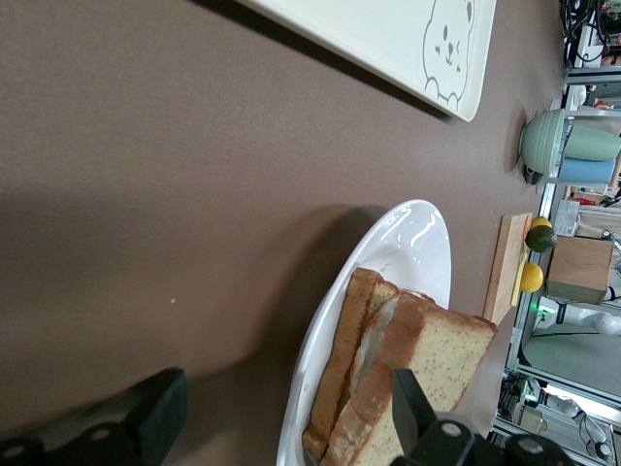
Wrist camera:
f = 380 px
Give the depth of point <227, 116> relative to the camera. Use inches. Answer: 5.6 inches
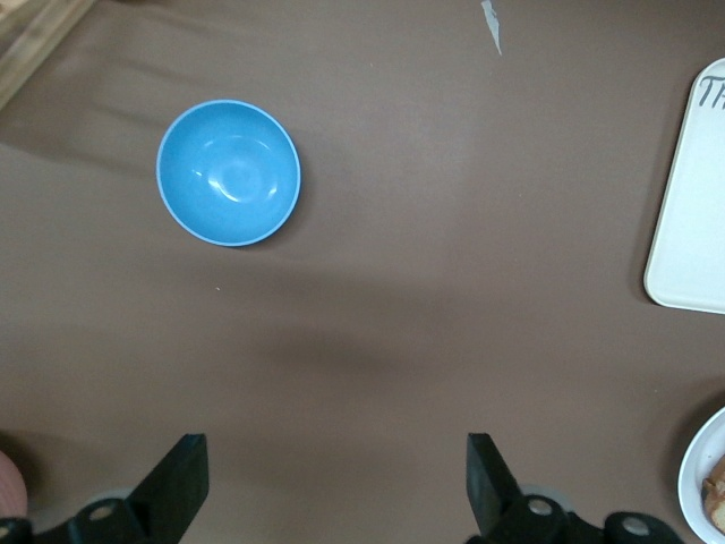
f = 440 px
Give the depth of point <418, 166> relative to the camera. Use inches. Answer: 18.3 inches
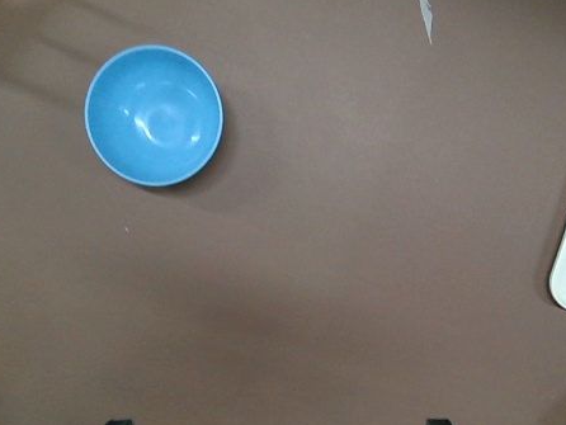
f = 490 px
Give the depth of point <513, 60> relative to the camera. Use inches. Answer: 20.7 inches
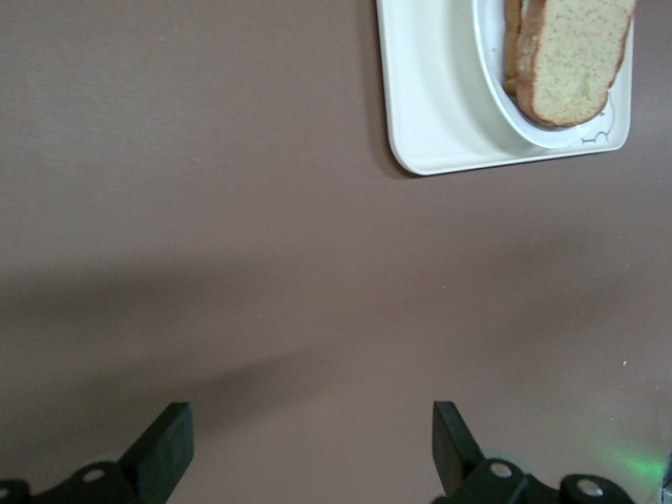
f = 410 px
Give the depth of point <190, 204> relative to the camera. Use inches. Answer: 9.9 inches
